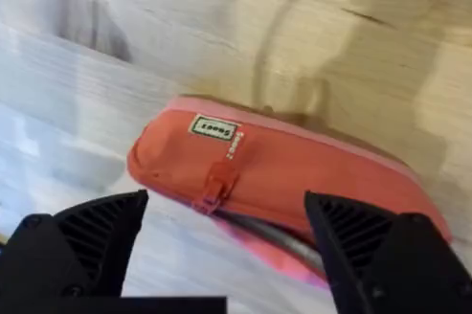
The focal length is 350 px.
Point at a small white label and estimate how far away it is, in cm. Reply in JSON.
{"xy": [213, 127], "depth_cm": 26.3}
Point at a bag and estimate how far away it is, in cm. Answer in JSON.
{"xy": [234, 162], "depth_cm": 24.0}
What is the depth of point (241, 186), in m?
0.229
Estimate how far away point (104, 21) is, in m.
0.306
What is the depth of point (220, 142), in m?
0.253
